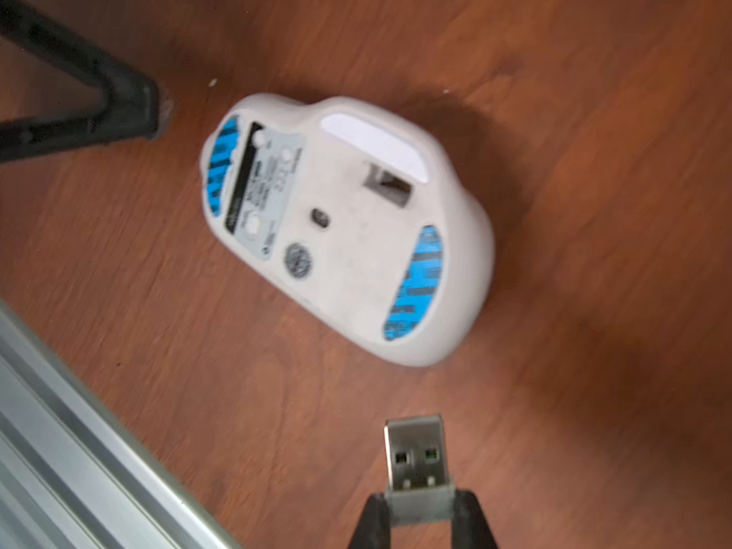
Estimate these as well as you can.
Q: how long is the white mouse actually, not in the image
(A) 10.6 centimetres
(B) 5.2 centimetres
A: A
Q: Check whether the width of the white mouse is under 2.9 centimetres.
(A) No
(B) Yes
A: A
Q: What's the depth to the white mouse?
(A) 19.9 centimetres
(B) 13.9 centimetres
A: B
